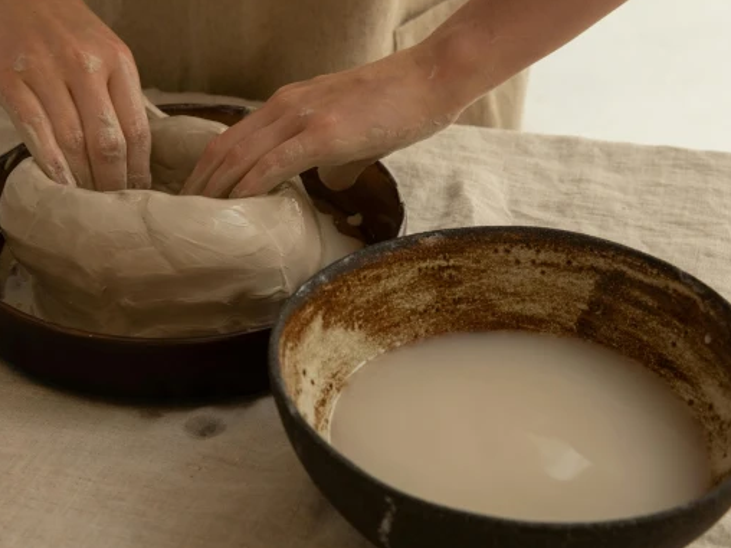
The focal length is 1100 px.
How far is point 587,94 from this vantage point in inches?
85.9

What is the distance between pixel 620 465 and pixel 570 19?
12.3 inches

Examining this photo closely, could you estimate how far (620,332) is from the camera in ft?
2.24

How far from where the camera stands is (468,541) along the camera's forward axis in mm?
499

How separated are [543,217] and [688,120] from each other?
127cm

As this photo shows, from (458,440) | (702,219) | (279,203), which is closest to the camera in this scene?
(458,440)

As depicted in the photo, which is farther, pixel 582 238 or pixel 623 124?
pixel 623 124

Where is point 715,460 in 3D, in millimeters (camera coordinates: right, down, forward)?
(189, 101, 605)

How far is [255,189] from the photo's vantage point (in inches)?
28.8

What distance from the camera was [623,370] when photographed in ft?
2.22

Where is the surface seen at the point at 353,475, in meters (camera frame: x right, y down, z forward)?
(-0.01, 0.09, 0.51)

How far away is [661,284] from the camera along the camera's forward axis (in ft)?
2.16

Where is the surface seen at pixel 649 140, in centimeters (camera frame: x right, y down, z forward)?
(51, -24, 201)

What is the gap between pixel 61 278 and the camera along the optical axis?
72 cm

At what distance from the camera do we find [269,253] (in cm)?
71

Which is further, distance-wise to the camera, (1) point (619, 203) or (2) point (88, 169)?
(1) point (619, 203)

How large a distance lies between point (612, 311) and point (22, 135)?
1.35ft

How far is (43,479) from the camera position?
2.07 feet

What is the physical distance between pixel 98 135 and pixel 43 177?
0.17 feet

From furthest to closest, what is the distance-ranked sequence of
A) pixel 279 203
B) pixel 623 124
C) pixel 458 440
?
1. pixel 623 124
2. pixel 279 203
3. pixel 458 440

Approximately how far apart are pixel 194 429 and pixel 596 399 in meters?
0.24

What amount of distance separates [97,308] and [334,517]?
226 millimetres

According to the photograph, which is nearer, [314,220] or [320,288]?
[320,288]
